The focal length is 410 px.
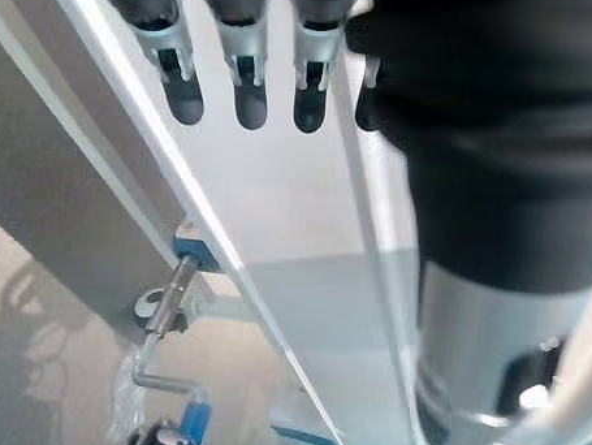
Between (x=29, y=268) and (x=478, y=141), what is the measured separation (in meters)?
0.767

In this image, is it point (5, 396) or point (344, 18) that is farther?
point (5, 396)

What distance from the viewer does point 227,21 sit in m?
0.137

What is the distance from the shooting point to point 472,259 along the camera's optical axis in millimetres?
66

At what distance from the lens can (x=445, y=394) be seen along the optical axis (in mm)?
88

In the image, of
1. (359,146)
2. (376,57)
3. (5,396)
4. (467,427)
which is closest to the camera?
(376,57)

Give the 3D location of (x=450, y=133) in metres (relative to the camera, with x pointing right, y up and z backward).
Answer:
(0.021, 0.012, -0.057)

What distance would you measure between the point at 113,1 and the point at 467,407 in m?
0.124

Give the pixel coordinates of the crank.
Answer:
[165,319]

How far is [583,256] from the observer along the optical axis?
0.201 feet

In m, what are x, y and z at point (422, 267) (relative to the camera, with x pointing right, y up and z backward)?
(0.024, -0.009, -0.077)

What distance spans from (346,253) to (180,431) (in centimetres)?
20.2

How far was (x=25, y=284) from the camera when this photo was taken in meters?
0.657

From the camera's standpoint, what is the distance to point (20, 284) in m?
0.651

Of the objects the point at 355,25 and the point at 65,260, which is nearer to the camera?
the point at 355,25

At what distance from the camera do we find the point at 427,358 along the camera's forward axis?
0.088 metres

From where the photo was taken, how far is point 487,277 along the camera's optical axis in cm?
6.6
